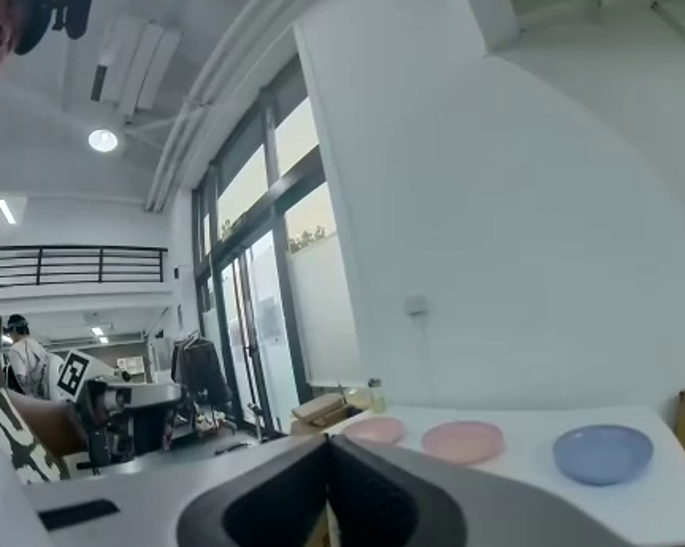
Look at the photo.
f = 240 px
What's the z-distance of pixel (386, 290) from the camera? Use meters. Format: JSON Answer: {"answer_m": 1.2}
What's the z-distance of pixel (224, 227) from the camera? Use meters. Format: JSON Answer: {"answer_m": 3.0}
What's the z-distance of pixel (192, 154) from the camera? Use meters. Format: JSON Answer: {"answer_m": 3.6}
